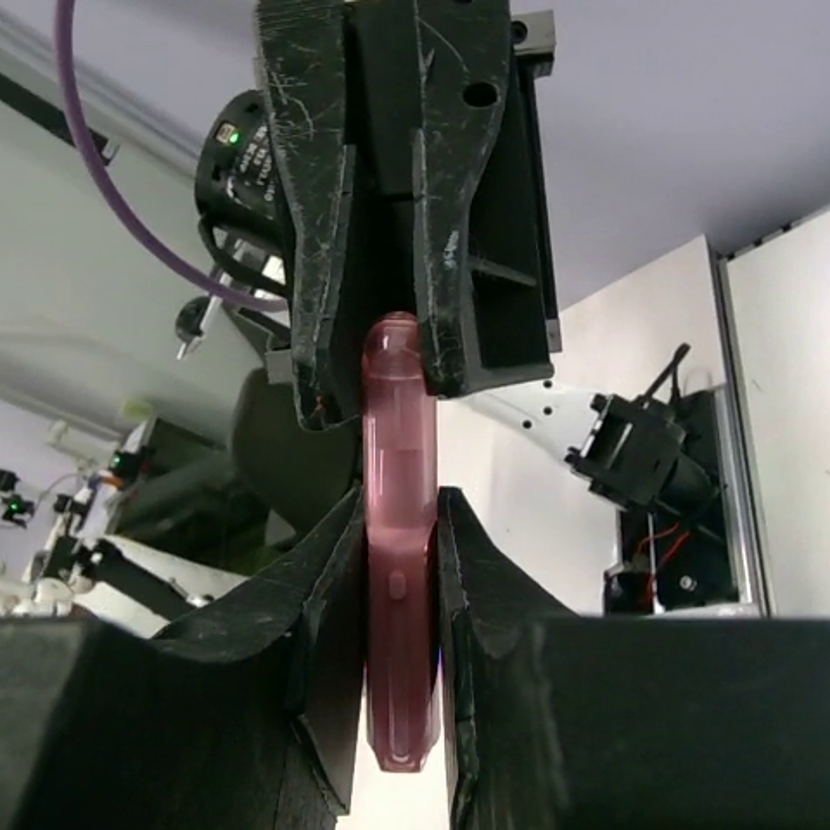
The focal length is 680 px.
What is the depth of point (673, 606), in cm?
57.3
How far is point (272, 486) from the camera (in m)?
1.797
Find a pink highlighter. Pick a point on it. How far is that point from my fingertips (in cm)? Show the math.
Where the fingertips would meet: at (404, 497), depth ≈ 14.9 cm
Pink highlighter: at (400, 407), depth ≈ 11.6 cm
Ahead = object depth − fingertip depth = 11.6 − 14.9 = -3.3 cm
Right of the fingertips ≈ 0.1 cm
Down from the fingertips ≈ -2.0 cm
Distance = √(ahead² + right² + down²) = √((-3.3)² + 0.1² + (-2.0)²) = 3.9 cm
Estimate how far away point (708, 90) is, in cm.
59.0
